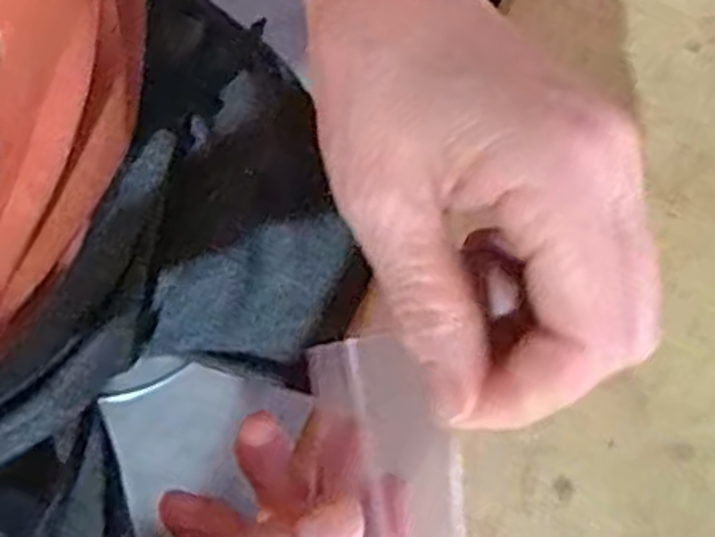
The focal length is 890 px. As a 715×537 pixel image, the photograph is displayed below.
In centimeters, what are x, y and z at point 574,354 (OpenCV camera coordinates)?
(4.8, 1.8, 20.1)

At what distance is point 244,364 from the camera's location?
54.6 cm

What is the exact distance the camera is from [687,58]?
0.30m

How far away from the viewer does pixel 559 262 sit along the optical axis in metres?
0.20

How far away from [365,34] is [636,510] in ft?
0.57

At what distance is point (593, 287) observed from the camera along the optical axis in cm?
19.5

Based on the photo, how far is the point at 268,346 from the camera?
52.4cm

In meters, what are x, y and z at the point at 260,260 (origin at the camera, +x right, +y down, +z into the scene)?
(-0.053, -0.005, 0.488)

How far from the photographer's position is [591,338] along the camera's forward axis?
198 millimetres

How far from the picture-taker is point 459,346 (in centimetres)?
21.3

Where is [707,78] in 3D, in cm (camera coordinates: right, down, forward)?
(11.9, -6.5, 29.9)

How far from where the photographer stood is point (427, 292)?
0.21 metres

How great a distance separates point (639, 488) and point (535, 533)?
35 millimetres

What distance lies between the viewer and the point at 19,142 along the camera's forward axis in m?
0.30
